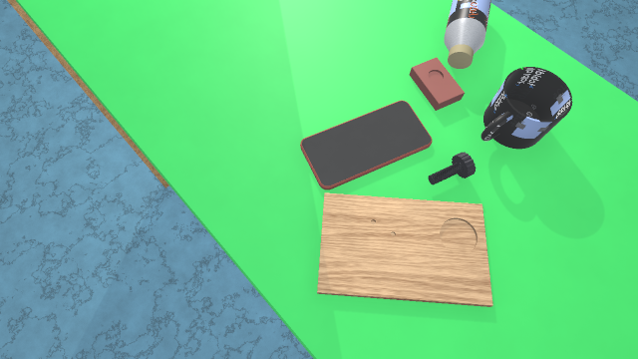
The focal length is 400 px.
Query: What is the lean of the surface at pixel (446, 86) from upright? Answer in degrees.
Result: about 89°
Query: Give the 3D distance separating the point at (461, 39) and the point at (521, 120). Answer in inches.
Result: about 5.3 inches
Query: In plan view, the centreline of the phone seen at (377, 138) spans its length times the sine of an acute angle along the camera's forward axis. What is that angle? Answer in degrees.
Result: about 25°
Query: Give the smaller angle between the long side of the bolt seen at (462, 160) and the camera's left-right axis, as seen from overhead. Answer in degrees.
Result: about 26°
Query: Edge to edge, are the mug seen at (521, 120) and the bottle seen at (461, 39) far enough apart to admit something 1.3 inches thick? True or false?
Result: true
